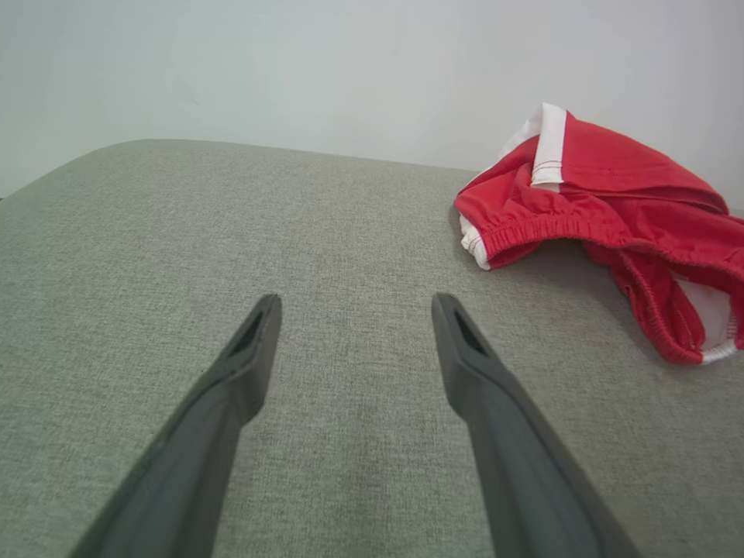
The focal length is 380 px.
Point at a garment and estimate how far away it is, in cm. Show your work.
Pixel: (580, 184)
Endpoints: (633, 309), (697, 177)
Apparent size = sqrt((697 - 633)^2 + (309 - 177)^2) = 147 px
Actual size: about 8.3 cm
Distance from the camera = focal length * actual size / apparent size = 380 * 8.3 / 147 = 21.5 cm
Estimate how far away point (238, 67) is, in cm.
52.0
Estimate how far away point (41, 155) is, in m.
0.59
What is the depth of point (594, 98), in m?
0.52
